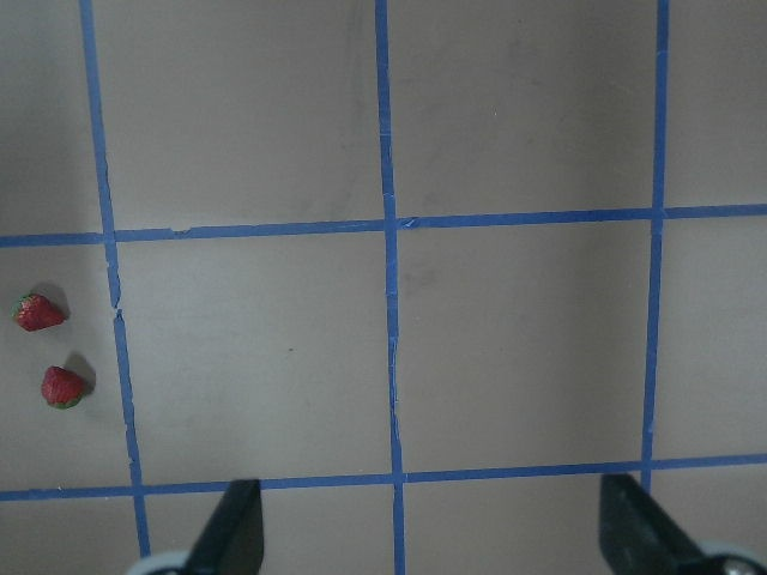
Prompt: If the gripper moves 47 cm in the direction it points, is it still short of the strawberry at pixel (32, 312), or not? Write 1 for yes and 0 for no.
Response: 0

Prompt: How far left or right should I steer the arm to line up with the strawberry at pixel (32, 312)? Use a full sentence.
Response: The sideways correction needed to align the end effector with the strawberry at pixel (32, 312) is 31.2 cm left.

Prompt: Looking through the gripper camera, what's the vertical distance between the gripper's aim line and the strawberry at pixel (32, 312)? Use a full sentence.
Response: The up/down move of the end effector in its own frame that lines it up with the strawberry at pixel (32, 312) is 0.6 cm up.

